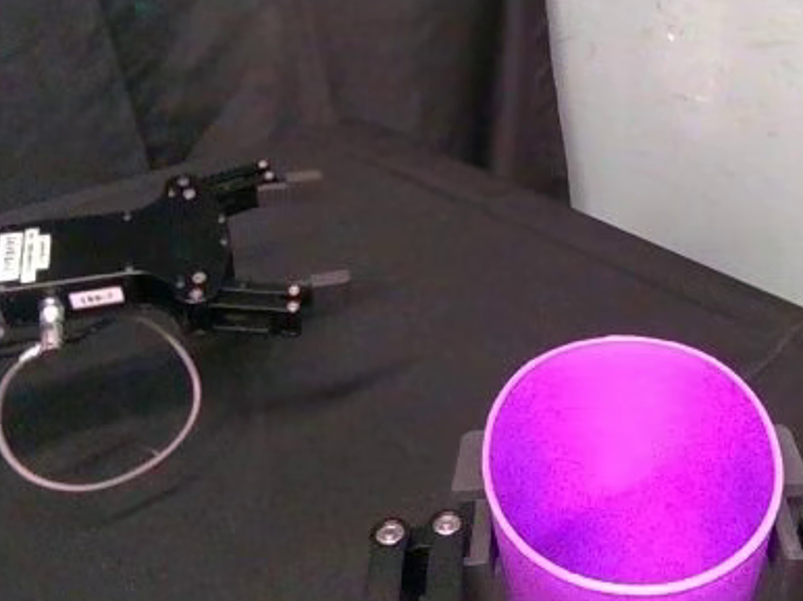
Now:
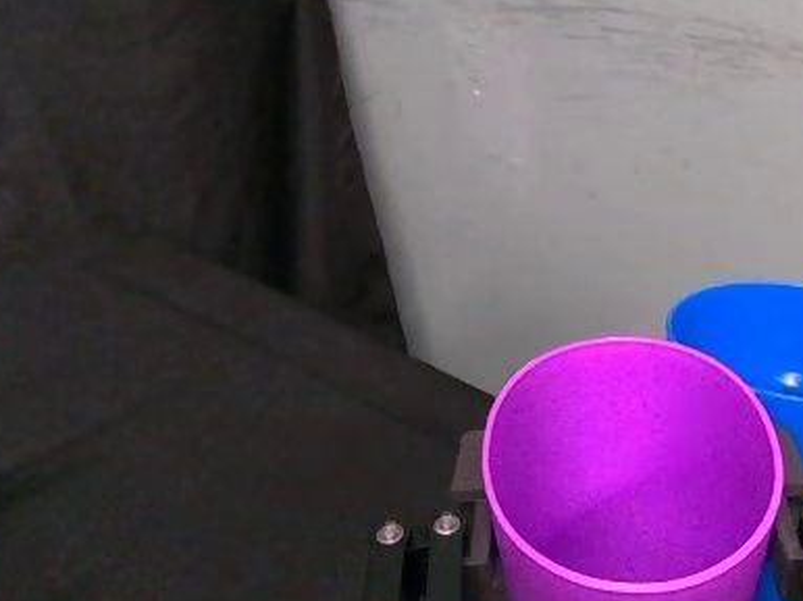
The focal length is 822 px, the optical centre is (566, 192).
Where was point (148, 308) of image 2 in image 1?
[411, 188]
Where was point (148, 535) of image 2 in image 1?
[459, 332]
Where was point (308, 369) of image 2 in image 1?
[554, 238]
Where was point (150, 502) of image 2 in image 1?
[454, 313]
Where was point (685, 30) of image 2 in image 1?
out of view
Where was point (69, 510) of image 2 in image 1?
[394, 312]
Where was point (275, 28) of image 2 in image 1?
out of view
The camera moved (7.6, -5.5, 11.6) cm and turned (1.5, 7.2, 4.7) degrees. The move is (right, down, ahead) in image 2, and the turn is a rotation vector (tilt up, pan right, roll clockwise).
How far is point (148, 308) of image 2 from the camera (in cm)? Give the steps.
In image 1: (411, 188)
Lens distortion: small
Corrected for the turn = (411, 188) rotated by (-1.5, -7.2, -4.7) degrees = (302, 227)
Parallax in x = 302 - 148 = 154 px
Pixels from centre = 302 - 566 = -264 px
Depth = (focal length * move right - pixels from centre * move ahead) / parallax = (822 * 7.6 - (-264) * 11.6) / 154 = (6247.2 - (-3062.4)) / 154 = 9309.6 / 154 = 60.5 cm
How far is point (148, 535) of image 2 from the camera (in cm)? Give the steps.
In image 1: (459, 332)
Lens distortion: small
Corrected for the turn = (459, 332) rotated by (-1.5, -7.2, -4.7) degrees = (364, 371)
Parallax in x = 364 - 148 = 216 px
Pixels from centre = 364 - 566 = -202 px
Depth = (focal length * move right - pixels from centre * move ahead) / parallax = (822 * 7.6 - (-202) * 11.6) / 216 = (6247.2 - (-2343.2)) / 216 = 8590.4 / 216 = 39.8 cm
